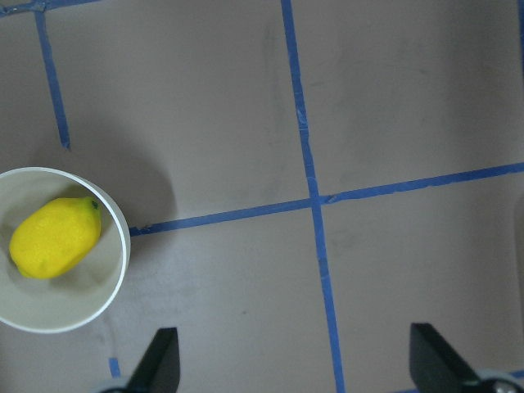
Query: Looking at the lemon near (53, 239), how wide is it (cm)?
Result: 6.6
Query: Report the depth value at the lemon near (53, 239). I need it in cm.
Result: 37.9
